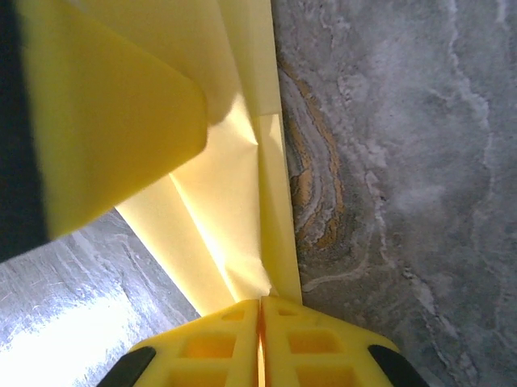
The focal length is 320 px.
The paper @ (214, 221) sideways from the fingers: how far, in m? 0.014 left
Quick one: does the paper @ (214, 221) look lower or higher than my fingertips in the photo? higher
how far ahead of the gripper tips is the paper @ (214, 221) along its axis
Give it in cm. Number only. 1.1
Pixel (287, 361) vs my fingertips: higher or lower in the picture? lower
